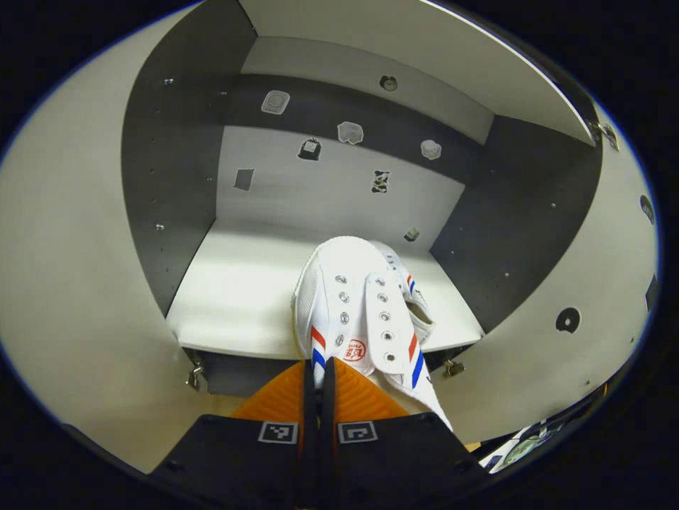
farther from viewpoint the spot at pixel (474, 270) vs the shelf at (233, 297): spot at pixel (474, 270)
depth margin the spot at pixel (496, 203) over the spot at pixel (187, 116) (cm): 19.5
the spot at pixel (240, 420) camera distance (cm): 5.3
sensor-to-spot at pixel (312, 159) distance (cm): 35.4
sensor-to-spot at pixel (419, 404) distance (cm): 10.2
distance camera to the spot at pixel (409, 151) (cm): 36.9
